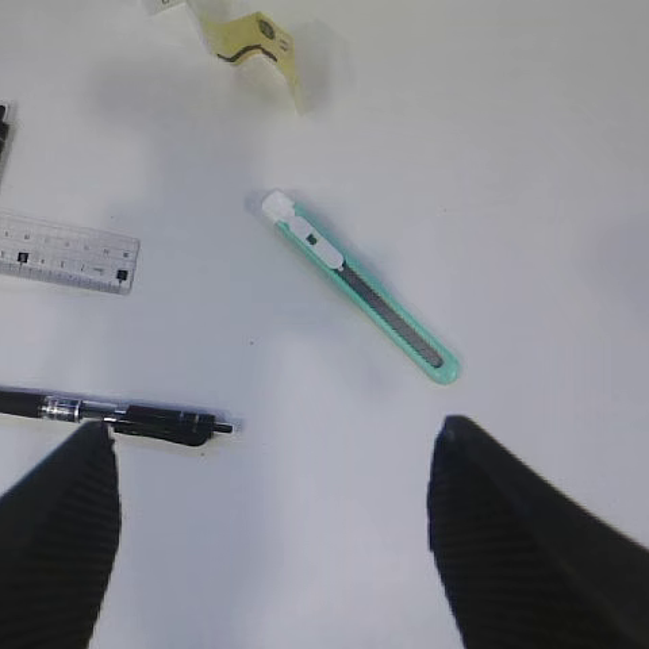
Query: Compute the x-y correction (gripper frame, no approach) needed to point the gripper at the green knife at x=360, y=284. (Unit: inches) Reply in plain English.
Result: To line the gripper up with the green knife at x=360, y=284 in its own frame, it should move 1.9 inches right and 2.2 inches down.
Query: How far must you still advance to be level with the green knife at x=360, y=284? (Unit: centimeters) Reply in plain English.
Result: The axial distance from the jaws to the green knife at x=360, y=284 is 19.9 centimeters.
